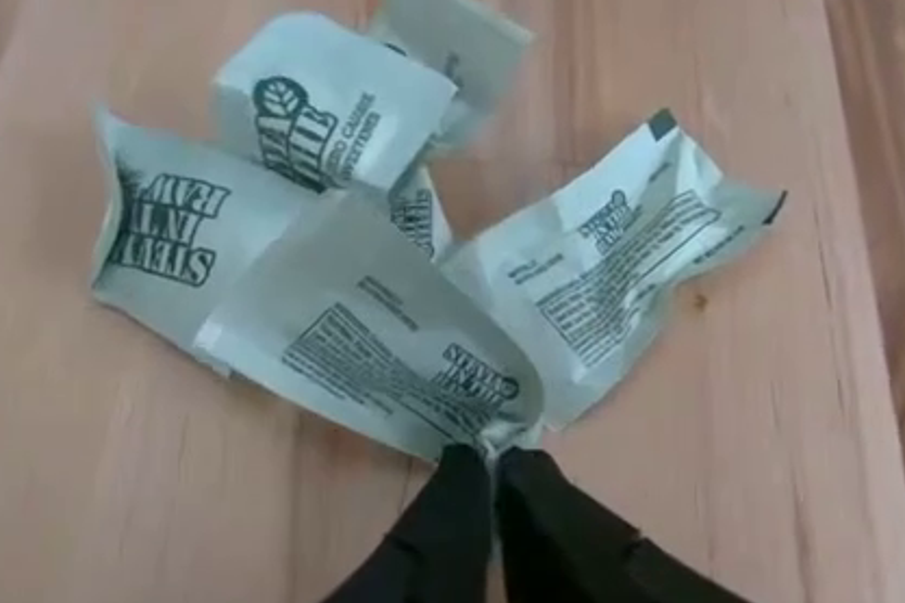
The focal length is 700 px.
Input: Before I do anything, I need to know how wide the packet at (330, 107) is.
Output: 3.6 cm.
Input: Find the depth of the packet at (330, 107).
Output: 11.7 cm.
